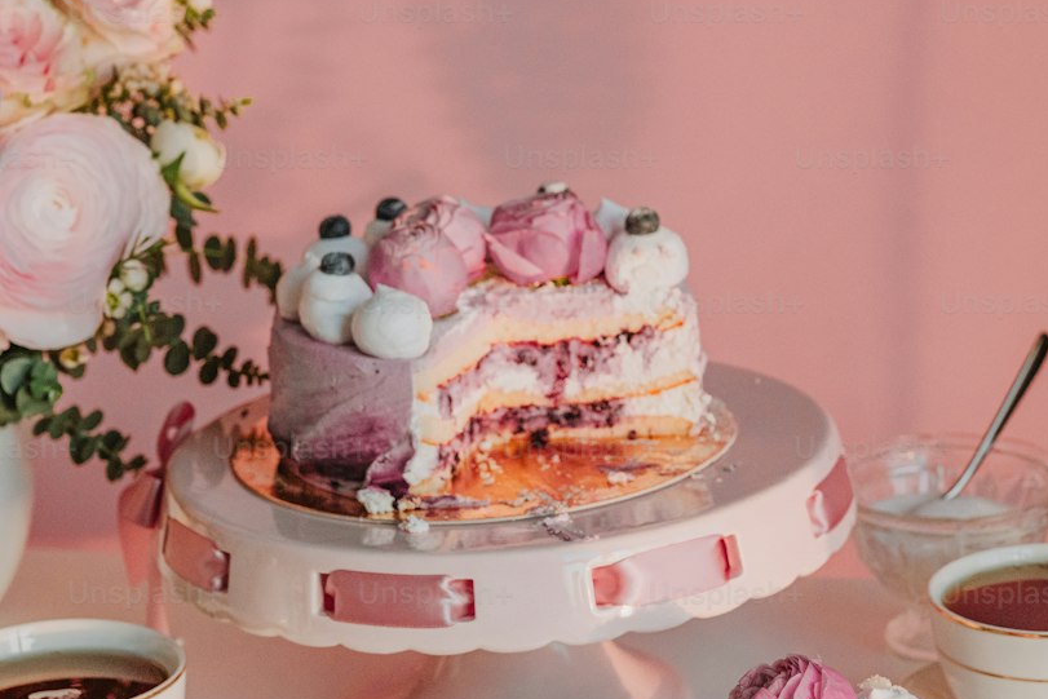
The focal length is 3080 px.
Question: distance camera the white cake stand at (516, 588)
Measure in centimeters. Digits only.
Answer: 122.5

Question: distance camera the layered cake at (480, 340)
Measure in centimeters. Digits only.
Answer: 138.9

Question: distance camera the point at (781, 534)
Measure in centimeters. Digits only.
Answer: 128.3

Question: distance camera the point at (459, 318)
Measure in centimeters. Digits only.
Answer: 137.2

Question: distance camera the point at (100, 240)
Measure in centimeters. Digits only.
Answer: 133.1

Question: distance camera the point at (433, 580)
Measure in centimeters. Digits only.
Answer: 122.9

